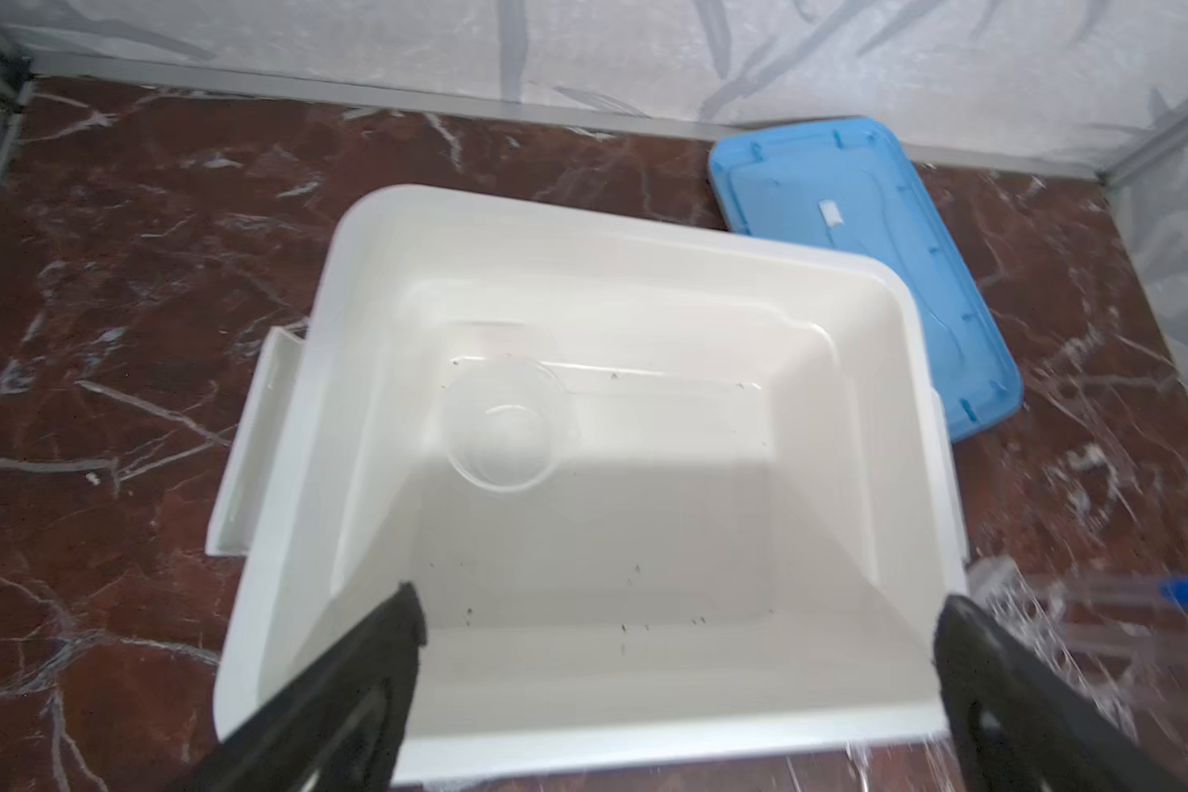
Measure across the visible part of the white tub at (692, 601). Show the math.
Actual size ~ 35.4 cm
Opposite edges: (230, 461), (962, 557)
Size in pixels = sqrt((962 - 230)**2 + (557 - 461)**2) = 738 px
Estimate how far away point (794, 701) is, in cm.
25.8
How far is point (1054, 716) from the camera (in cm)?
6.6
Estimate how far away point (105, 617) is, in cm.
31.9
